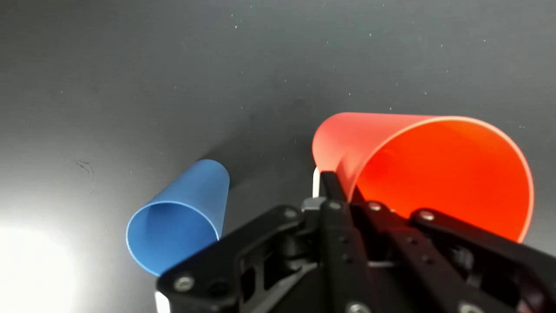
### Between pixel (x=405, y=103) and pixel (x=373, y=17), how far is it (centimeters)? Use a full sentence.
From pixel (x=373, y=17) to pixel (x=405, y=103) it is 11.2 centimeters.

### Camera-to-pixel (x=240, y=252) range (centimeters)? Use a full sentence.
Looking through the camera, pixel (x=240, y=252) is about 9.7 centimeters away.

### how far is it pixel (x=262, y=164) to pixel (x=176, y=279)
Answer in centimeters. Use a full sentence.
Pixel (x=262, y=164) and pixel (x=176, y=279) are 35.2 centimeters apart.

### Pixel (x=405, y=103) is how far from the camera (centimeters)? Use a full sentence.
Pixel (x=405, y=103) lies at roughly 40.4 centimeters from the camera.

